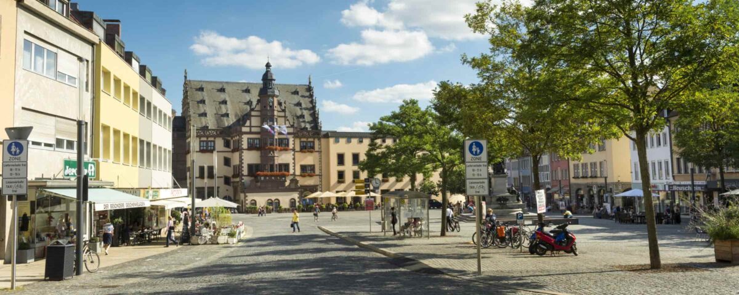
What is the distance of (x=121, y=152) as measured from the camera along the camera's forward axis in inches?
1247

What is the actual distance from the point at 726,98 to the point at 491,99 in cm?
907

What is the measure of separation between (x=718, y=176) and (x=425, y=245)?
31832 mm

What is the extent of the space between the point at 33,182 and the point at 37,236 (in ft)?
9.96

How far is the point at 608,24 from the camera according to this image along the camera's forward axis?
15.5 m

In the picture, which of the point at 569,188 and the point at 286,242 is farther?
the point at 569,188

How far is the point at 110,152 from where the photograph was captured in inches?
1163

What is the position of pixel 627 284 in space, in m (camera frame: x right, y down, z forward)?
(5.67, 3.02, 12.91)

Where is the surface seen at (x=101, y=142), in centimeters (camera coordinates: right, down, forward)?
(-1300, -22, 2842)

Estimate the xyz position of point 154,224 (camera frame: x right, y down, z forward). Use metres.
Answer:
(-15.43, 5.50, 42.03)

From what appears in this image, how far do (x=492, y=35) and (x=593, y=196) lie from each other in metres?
53.2

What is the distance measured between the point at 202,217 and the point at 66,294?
1257 inches

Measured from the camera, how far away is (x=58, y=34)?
80.5 feet

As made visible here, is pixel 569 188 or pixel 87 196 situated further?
pixel 569 188

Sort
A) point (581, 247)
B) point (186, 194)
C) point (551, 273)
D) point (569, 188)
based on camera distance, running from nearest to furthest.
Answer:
point (551, 273), point (581, 247), point (186, 194), point (569, 188)

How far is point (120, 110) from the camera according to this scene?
31.4m

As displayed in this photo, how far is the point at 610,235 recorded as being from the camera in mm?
29094

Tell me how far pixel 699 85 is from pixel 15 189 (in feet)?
56.8

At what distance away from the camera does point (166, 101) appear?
148 ft

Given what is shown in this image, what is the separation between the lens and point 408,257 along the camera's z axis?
20.1 meters

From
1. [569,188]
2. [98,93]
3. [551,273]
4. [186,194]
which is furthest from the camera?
[569,188]

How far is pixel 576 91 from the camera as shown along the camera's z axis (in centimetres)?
1652
